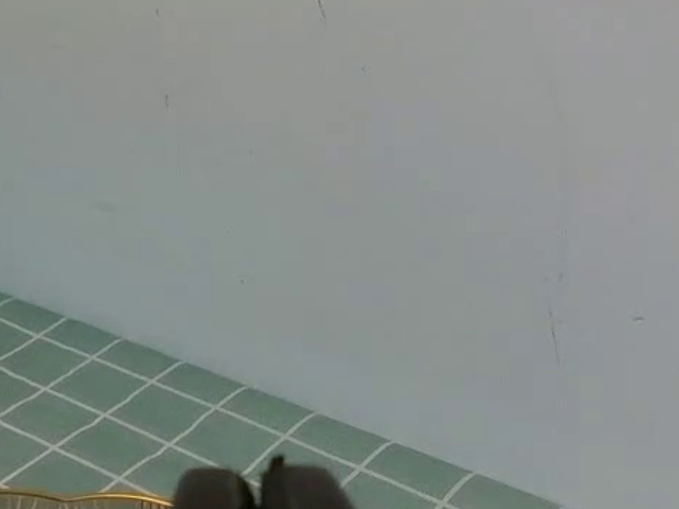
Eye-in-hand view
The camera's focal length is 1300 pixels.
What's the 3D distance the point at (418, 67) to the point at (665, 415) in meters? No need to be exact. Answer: 0.18 m
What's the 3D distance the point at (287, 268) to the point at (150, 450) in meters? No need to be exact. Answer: 0.11 m
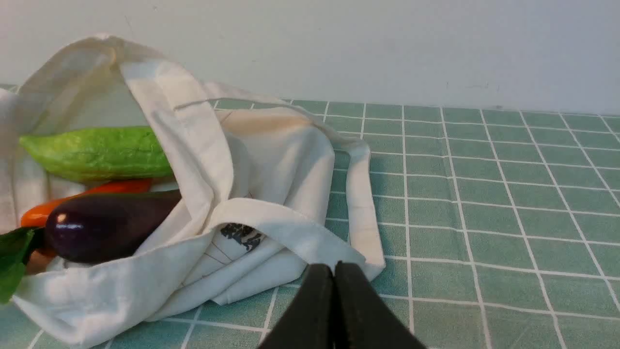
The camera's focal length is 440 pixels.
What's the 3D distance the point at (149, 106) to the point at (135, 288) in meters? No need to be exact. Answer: 0.12 m
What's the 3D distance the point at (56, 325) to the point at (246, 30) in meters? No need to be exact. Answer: 0.37 m
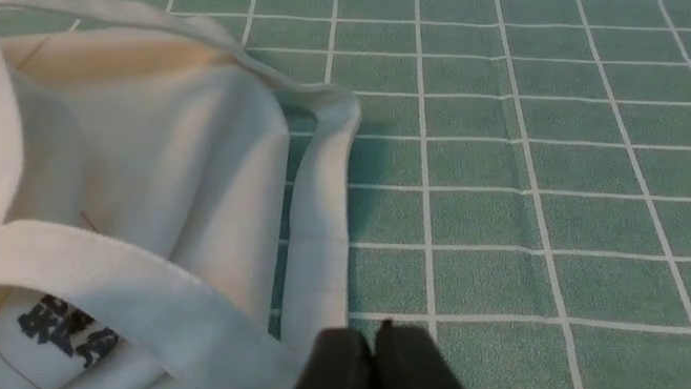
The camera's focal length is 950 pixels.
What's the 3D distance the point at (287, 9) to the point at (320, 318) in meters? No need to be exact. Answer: 0.23 m
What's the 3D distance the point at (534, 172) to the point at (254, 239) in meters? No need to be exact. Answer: 0.13 m
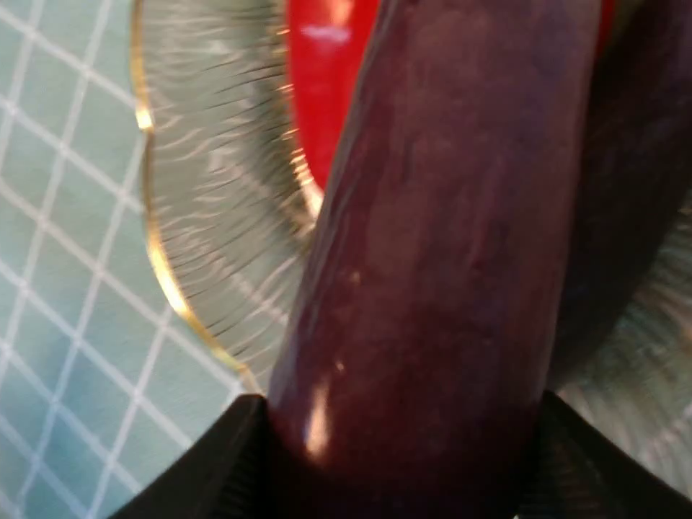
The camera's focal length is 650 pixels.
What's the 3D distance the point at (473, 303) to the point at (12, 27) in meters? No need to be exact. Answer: 0.31 m
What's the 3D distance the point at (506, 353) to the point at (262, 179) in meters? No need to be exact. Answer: 0.17 m
